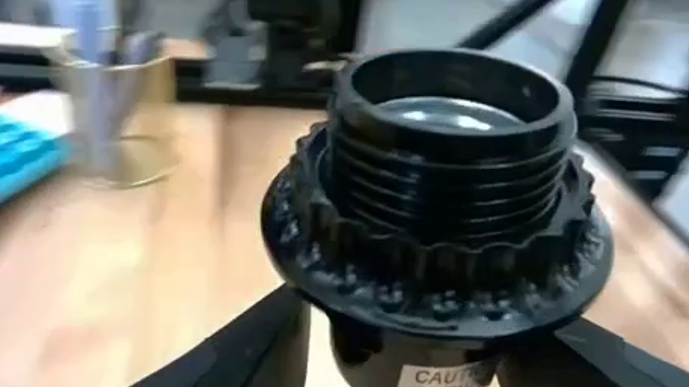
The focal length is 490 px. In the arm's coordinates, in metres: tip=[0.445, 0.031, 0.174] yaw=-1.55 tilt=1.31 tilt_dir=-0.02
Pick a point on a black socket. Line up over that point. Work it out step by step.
Black socket: pixel (448, 166)
Where the gripper would land: (399, 300)
Offset right in the image ≈ -0.003 m
Offset up in the image ≈ -0.021 m, ignoring height (the point only appears above the landing spot because of the viewpoint)
Image right, in the arm's axes = (cos(yaw), sin(yaw)) = (cos(-1.55), sin(-1.55)) = (0.021, -1.000)
Image up, in the arm's axes = (-sin(yaw), cos(yaw)) = (1.000, 0.021)
Move = offset right × image right + offset up × image up = -0.003 × (0.021, -1.000) + (-0.021) × (1.000, 0.021) = (-0.021, 0.003) m
New position = tip + move = (0.445, 0.031) + (-0.021, 0.003) = (0.424, 0.034) m
Length of the move = √((-0.021)² + 0.003²) = 0.021 m
Lined up already (within 0.02 m)? 0.021 ≥ 0.02, so no
